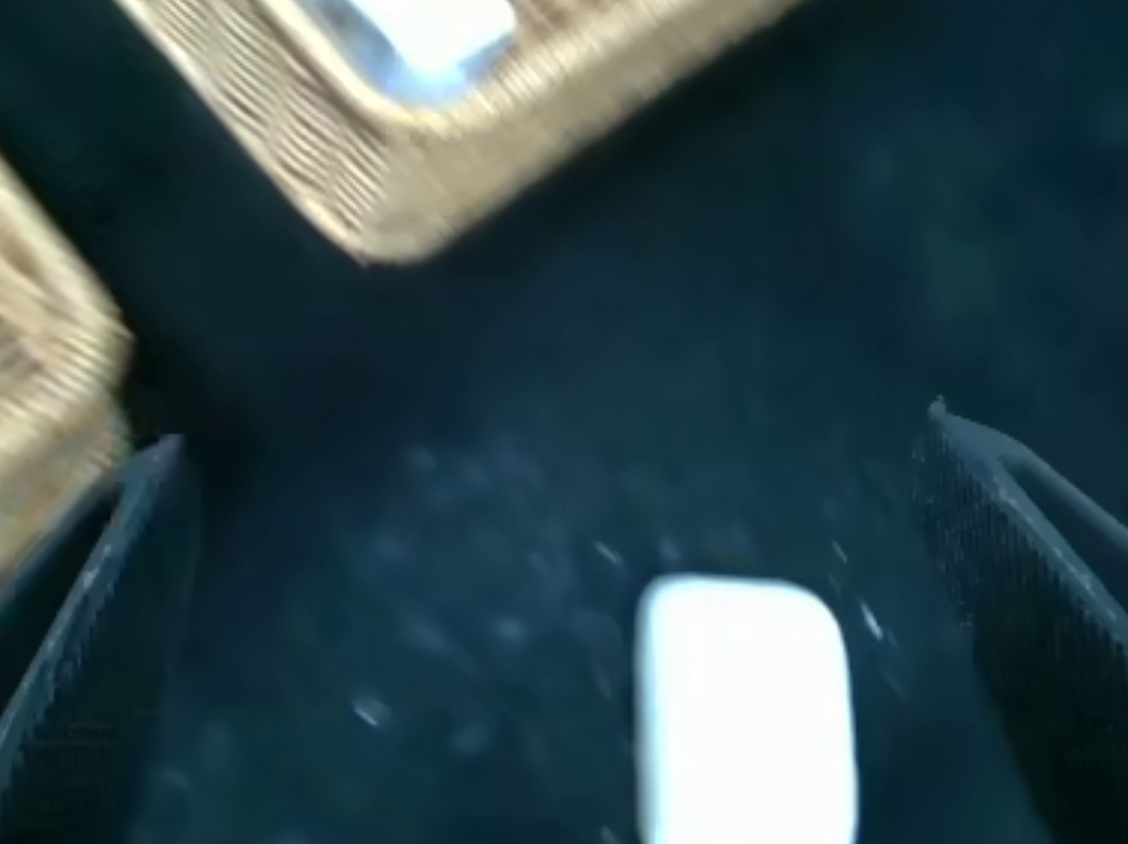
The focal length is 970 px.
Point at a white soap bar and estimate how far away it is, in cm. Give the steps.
Pixel: (749, 776)
Opposite edges: (638, 734), (851, 734)
Apparent span = 851 − 638 = 213 px
Physical span ≈ 6.5 cm
Depth = focal length × physical span ÷ apparent span = 970 × 6.5 ÷ 213 = 29.6 cm
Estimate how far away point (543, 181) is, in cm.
33.9
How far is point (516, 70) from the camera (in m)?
0.265
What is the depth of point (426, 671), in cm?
27.7
